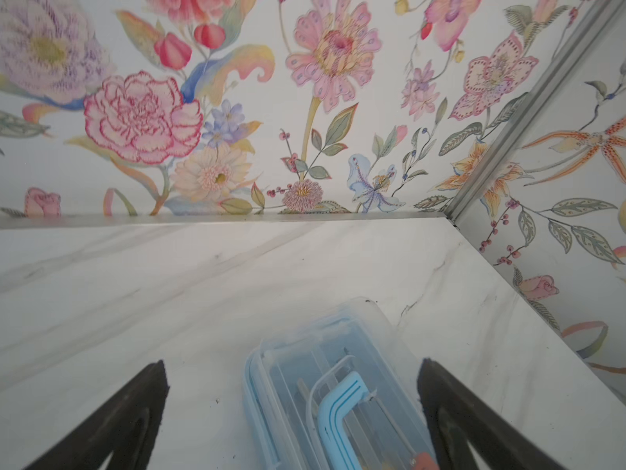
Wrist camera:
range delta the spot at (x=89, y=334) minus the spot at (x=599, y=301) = -244 mm
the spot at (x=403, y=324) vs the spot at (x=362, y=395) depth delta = 221 mm
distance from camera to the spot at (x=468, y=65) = 501 mm
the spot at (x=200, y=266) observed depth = 410 mm
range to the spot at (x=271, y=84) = 401 mm
